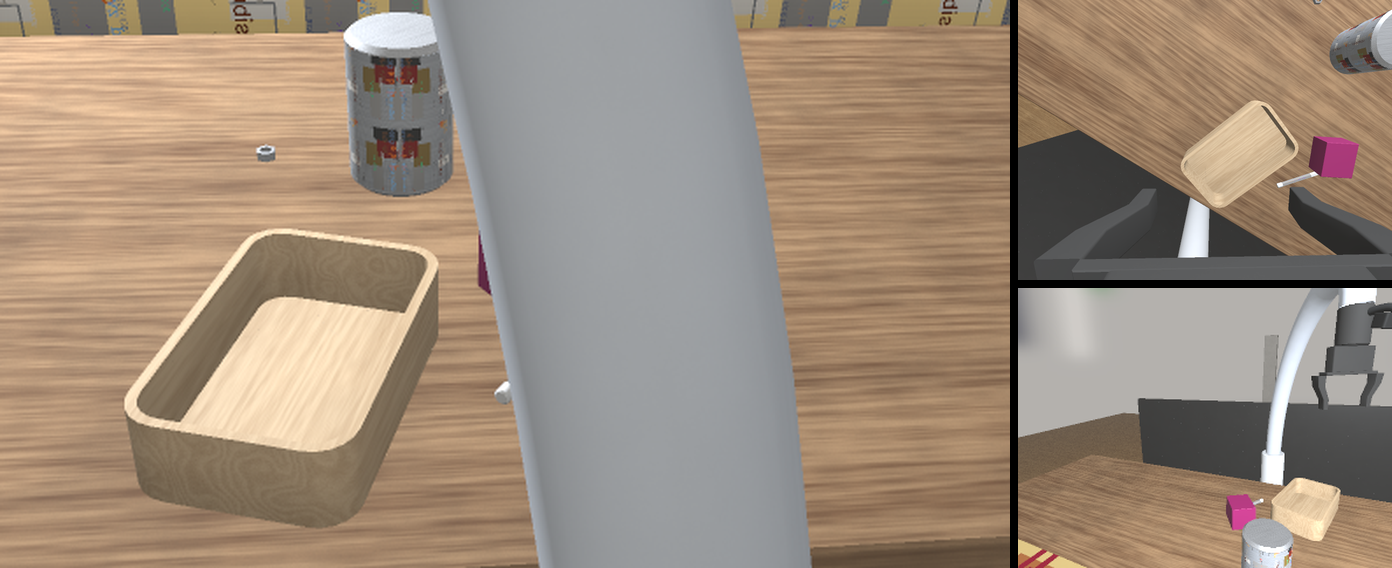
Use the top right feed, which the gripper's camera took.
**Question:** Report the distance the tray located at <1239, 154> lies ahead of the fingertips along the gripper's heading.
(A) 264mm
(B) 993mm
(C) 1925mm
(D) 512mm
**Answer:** A

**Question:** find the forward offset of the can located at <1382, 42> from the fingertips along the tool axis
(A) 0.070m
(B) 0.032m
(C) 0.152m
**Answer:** C

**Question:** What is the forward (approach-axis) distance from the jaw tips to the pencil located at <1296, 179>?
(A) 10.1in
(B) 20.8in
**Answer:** A

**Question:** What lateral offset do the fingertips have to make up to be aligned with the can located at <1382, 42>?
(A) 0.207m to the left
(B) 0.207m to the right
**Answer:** B

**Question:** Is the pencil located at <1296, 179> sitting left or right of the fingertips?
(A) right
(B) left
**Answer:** A

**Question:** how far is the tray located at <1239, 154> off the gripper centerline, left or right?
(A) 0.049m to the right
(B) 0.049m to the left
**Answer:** A

